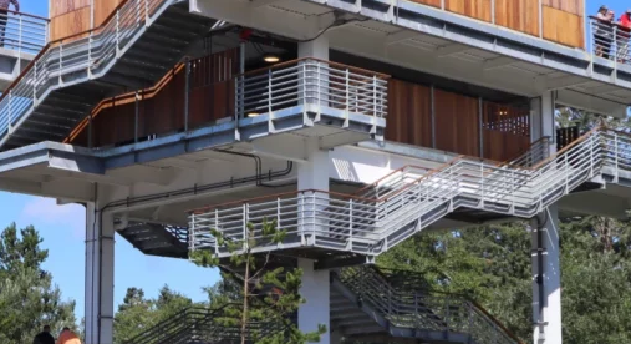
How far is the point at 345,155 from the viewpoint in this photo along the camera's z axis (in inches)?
1435

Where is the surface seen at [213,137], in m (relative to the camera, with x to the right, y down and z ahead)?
(-2.30, -0.78, 35.42)

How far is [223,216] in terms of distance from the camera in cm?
3522

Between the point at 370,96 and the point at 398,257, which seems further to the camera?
the point at 398,257

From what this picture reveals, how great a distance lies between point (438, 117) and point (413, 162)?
194cm

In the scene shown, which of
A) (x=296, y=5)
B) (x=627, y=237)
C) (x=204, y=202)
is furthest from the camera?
(x=627, y=237)

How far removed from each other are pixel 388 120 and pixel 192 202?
555cm

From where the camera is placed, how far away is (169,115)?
124ft

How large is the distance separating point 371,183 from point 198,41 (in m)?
5.28

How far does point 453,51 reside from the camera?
1488 inches

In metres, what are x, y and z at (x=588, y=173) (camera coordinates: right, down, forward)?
(6.78, 0.05, 39.88)

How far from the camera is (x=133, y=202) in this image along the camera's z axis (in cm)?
4049

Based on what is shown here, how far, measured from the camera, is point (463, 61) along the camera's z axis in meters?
39.3

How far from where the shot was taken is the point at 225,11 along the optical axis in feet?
110

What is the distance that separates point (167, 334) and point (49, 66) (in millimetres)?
7609

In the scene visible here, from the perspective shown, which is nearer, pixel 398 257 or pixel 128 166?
pixel 128 166

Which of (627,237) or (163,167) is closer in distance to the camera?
(163,167)

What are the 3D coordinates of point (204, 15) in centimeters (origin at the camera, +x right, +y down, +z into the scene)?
(-234, -330, 3315)

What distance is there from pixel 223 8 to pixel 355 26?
146 inches

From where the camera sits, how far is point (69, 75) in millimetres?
36858

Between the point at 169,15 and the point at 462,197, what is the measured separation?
8110 millimetres

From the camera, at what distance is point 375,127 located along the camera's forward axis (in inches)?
1355

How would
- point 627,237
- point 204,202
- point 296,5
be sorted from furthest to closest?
point 627,237 → point 204,202 → point 296,5
